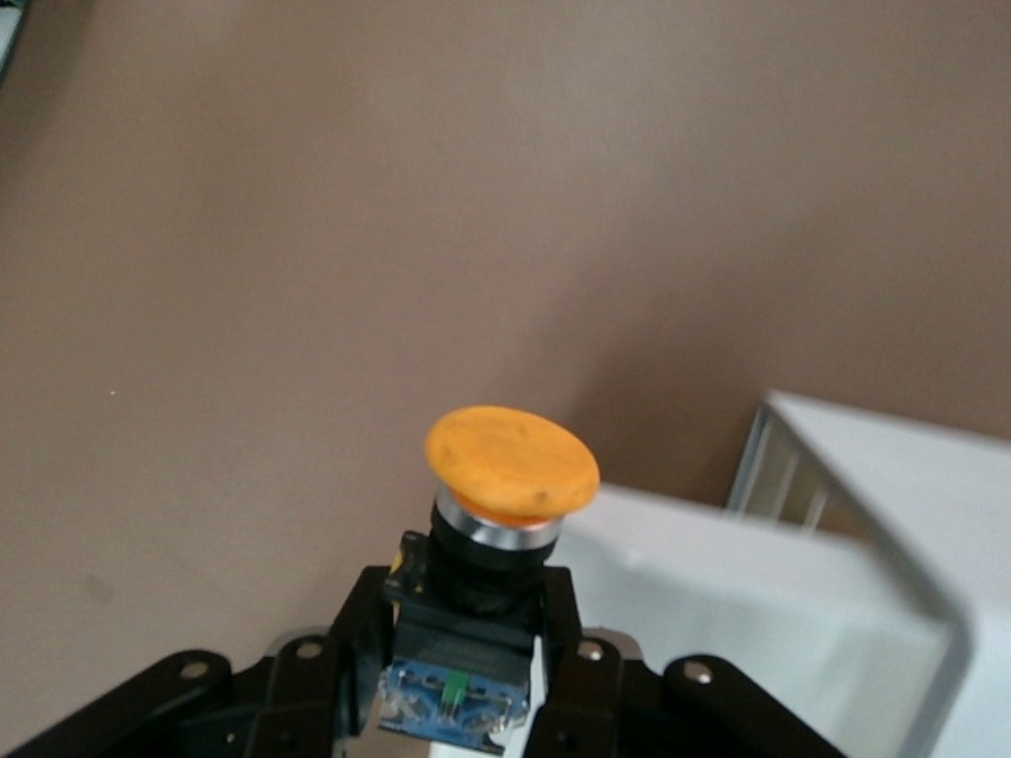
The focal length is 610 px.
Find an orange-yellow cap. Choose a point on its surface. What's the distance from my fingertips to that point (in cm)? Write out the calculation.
Where the fingertips would meet: pixel (469, 603), depth ~ 16.4 cm
Orange-yellow cap: pixel (517, 469), depth ~ 13.3 cm
Ahead = object depth - fingertip depth = 13.3 - 16.4 = -3.1 cm
Right of the fingertips ~ 1.2 cm
Down from the fingertips ~ -4.1 cm
Distance = sqrt(ahead**2 + right**2 + down**2) = sqrt((-3.1)**2 + 1.2**2 + (-4.1)**2) = 5.3 cm
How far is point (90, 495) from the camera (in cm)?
57.3
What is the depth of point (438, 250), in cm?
46.6
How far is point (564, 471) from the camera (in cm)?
13.5
